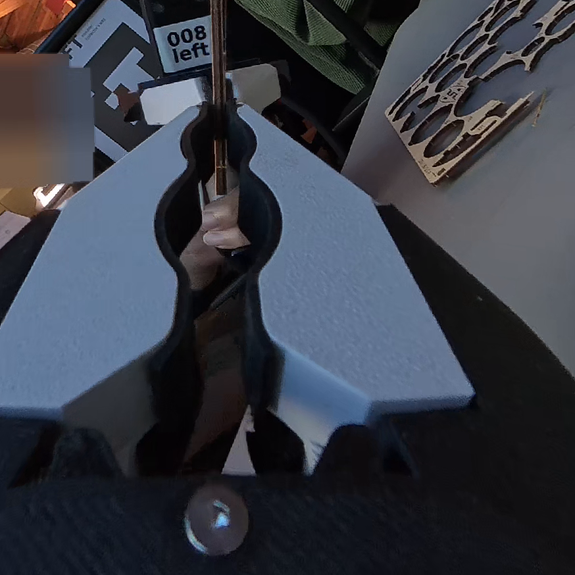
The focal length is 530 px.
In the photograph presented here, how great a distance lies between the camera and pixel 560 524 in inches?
2.54

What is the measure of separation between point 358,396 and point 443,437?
1.0 centimetres

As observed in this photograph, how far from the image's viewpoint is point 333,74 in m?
1.025

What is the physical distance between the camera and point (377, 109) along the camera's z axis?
1.398 ft

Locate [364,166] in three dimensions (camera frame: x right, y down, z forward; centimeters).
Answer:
(5.3, -8.6, 36.9)

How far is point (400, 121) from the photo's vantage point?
35.2 cm

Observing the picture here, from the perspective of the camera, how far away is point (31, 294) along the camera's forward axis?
78 millimetres

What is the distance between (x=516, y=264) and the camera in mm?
190

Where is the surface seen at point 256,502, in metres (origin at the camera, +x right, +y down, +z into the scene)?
(-0.003, 0.020, 0.059)

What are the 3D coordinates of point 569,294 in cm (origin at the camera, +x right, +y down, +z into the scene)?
(7.9, -0.1, 16.7)

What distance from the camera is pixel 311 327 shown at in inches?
3.07

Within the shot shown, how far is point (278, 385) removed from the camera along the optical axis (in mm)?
77

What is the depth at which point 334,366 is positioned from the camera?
0.243ft
